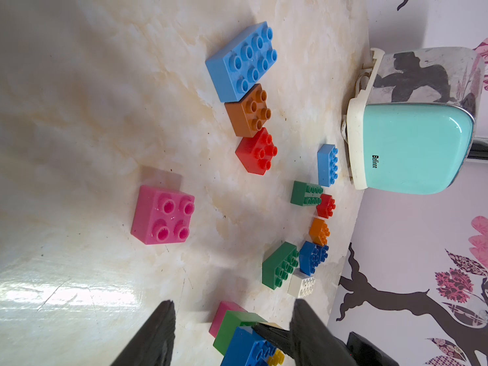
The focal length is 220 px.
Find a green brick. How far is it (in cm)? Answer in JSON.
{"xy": [280, 265], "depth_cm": 28.6}
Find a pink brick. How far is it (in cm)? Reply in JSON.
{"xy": [166, 207], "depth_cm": 13.6}
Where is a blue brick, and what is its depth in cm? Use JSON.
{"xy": [240, 63], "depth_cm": 16.0}
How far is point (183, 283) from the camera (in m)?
0.185
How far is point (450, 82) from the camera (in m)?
0.363
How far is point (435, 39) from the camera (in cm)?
47.9
